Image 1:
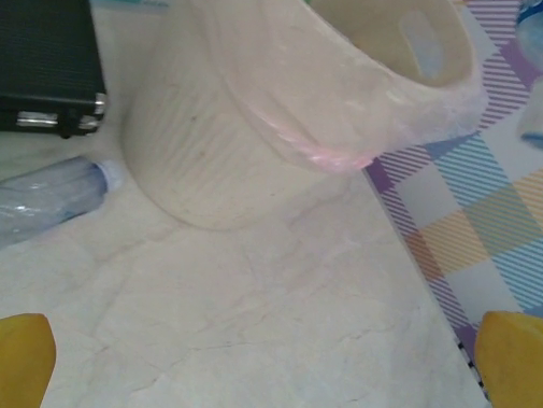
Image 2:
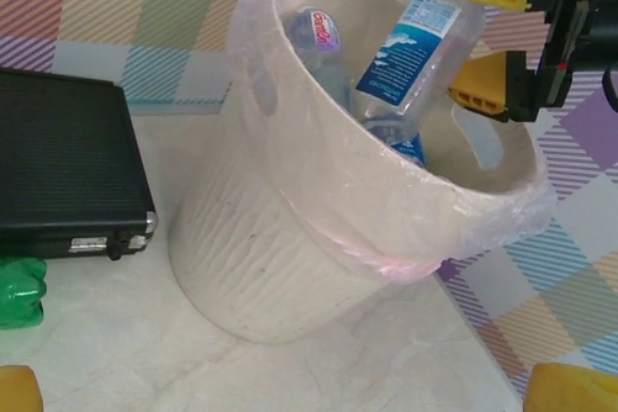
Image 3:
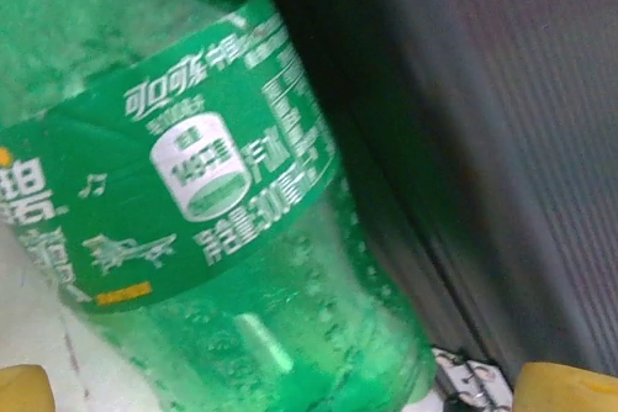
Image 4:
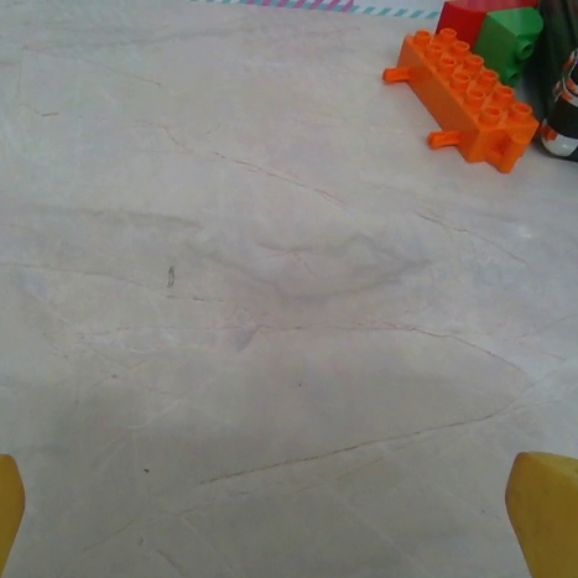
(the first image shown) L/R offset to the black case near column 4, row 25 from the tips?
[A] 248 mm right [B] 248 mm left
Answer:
B
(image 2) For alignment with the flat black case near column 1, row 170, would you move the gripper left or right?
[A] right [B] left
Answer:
B
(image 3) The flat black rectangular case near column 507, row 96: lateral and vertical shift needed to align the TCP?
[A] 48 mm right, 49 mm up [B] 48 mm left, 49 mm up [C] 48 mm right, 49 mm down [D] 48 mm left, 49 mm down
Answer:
A
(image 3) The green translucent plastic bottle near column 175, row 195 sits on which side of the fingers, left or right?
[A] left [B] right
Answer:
A
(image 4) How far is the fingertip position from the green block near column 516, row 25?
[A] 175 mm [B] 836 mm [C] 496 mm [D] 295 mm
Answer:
D
